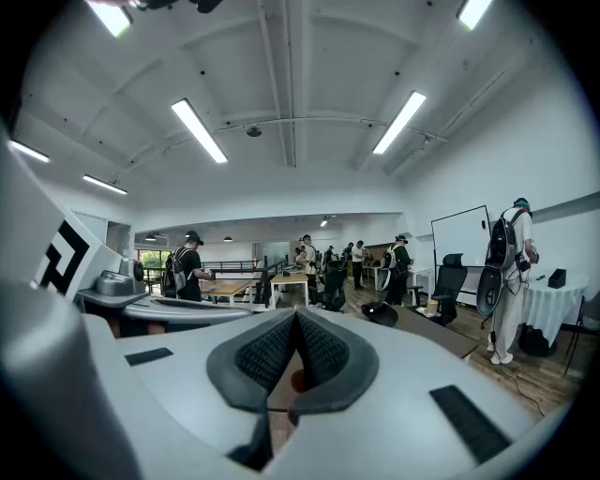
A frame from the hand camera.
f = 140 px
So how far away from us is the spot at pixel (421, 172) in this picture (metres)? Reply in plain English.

About 2.40 m from the camera.

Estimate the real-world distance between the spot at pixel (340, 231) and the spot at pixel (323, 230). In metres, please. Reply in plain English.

About 0.69 m.

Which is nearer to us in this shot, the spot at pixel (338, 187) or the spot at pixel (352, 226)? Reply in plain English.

Closer: the spot at pixel (338, 187)

